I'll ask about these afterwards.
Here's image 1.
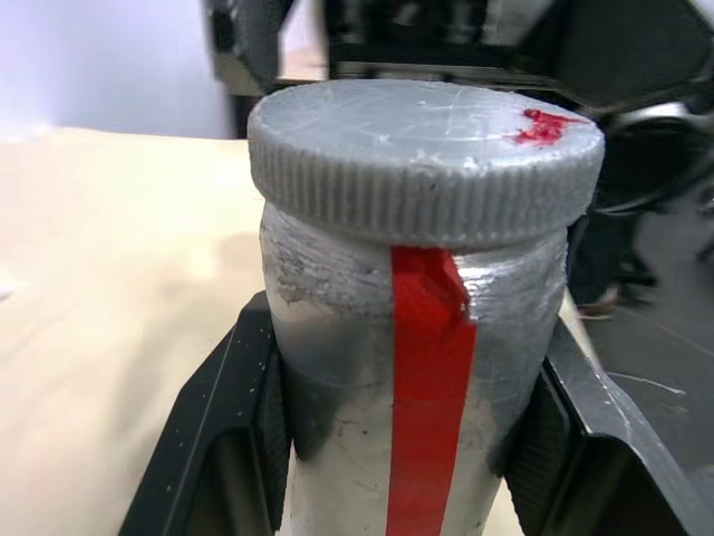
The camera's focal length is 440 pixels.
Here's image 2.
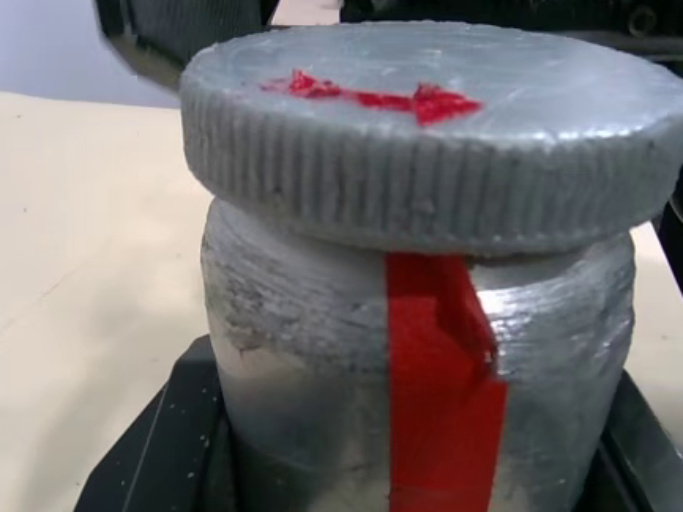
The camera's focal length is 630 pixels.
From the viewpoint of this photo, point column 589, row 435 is 2.4in away.
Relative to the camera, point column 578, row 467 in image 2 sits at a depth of 2.5in.
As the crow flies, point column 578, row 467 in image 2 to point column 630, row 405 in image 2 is 0.5in.
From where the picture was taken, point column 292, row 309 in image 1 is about 2.4in away.
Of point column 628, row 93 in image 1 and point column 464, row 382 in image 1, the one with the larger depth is point column 628, row 93 in image 1.
